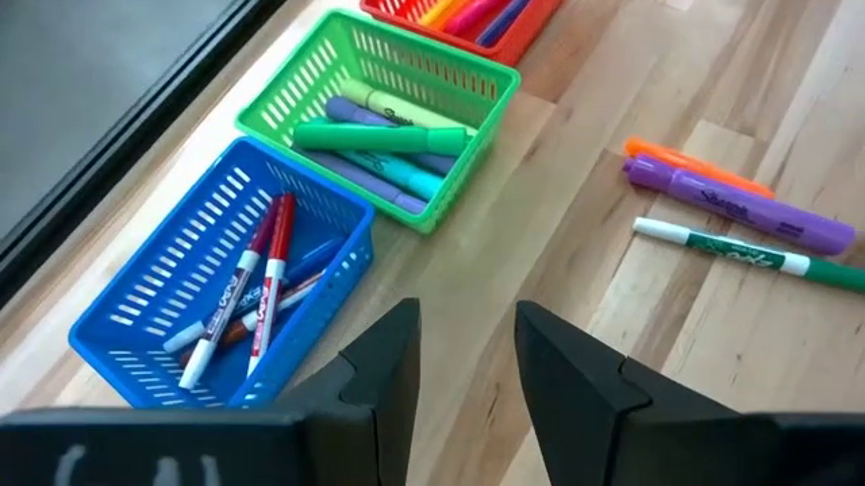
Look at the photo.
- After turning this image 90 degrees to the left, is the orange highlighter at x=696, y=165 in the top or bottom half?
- Top.
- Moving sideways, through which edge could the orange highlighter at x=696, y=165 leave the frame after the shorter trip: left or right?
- Right.
